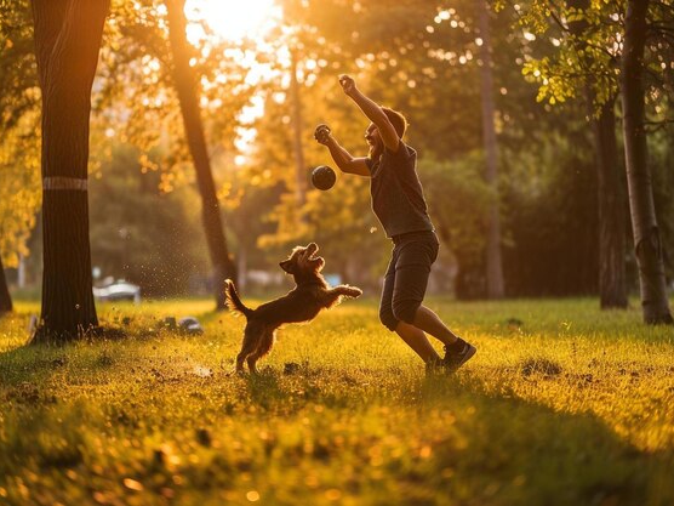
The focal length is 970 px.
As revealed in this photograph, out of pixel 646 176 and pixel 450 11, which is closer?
pixel 646 176

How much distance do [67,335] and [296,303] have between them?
4.49 metres

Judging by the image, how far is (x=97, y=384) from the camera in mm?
8083

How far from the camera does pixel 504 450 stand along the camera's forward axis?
4.99 meters

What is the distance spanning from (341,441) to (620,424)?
202 centimetres

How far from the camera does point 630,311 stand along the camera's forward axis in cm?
1915

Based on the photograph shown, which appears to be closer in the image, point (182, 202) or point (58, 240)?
point (58, 240)

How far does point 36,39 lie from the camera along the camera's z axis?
12.1 meters

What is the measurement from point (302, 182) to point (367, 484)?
33898mm

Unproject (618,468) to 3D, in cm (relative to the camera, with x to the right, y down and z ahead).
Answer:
(143, 110, 492)

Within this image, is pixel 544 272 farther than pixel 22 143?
Yes

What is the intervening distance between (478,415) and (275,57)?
19.0m

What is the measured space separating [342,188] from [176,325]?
22.5m

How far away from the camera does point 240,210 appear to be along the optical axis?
67.2 metres

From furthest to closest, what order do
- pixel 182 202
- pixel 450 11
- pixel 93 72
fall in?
1. pixel 182 202
2. pixel 450 11
3. pixel 93 72

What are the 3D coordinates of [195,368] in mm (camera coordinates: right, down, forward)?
(-1339, 1092, 9170)

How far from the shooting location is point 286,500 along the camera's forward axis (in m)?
4.23

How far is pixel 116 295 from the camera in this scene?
50.1m

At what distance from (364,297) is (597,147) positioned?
2110 centimetres

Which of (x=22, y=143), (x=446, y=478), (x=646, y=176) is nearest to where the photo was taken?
(x=446, y=478)

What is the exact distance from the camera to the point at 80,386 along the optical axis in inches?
310

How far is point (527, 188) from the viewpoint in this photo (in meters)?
32.9

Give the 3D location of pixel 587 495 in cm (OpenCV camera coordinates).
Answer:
(119, 115, 461)
